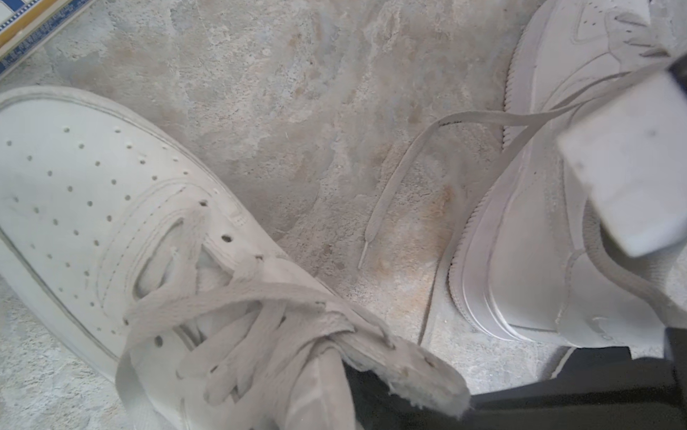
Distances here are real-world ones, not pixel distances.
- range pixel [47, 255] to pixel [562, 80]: 13.3 inches.
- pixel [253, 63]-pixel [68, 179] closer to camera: Pixel [68, 179].
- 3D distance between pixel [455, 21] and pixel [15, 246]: 12.4 inches.
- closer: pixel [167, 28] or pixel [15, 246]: Pixel [15, 246].
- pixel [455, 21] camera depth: 11.4 inches.
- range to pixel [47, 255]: 6.1 inches.
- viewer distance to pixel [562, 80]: 10.9 inches.
